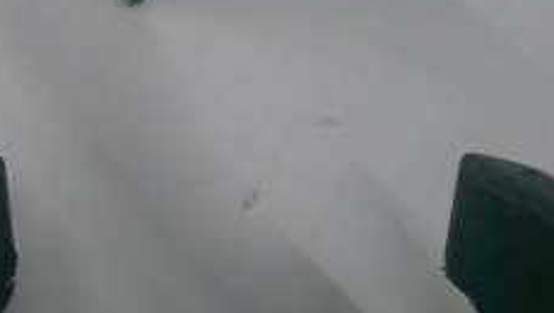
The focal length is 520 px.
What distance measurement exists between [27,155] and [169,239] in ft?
0.118

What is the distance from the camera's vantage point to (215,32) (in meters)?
0.143

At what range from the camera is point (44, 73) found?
0.117 metres

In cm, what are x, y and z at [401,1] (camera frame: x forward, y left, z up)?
(17.9, -3.9, 5.1)

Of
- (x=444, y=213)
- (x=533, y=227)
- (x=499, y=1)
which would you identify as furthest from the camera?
(x=499, y=1)

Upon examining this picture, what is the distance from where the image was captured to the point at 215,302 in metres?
0.107

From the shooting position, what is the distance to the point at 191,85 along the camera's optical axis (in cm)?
13.1

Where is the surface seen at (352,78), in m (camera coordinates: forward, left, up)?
(0.153, -0.021, 0.022)

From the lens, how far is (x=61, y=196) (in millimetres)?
105

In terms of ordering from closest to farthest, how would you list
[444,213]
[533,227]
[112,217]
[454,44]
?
[533,227]
[112,217]
[444,213]
[454,44]

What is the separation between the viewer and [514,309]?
0.279 ft

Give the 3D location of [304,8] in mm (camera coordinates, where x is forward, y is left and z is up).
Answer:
(161, -8, 45)

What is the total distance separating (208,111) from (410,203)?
55 mm

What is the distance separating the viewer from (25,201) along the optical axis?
0.101 meters

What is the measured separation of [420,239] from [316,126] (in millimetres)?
37

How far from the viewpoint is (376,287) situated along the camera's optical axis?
12.3 cm

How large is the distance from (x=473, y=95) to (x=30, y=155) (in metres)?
0.128

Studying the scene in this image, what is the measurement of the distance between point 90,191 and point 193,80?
4.1 centimetres

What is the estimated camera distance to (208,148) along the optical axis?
0.124 metres

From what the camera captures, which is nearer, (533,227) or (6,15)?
(533,227)

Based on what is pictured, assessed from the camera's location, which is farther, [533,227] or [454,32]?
[454,32]

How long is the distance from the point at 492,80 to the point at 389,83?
0.125 ft

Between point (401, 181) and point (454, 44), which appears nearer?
point (401, 181)
